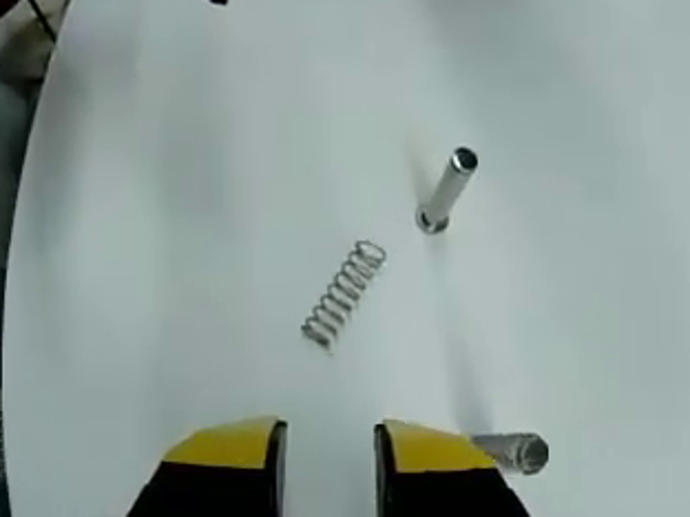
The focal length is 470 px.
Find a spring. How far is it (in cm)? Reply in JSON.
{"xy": [368, 257], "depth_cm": 22.7}
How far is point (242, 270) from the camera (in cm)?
22.3
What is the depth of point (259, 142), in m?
0.256
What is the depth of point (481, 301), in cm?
22.0
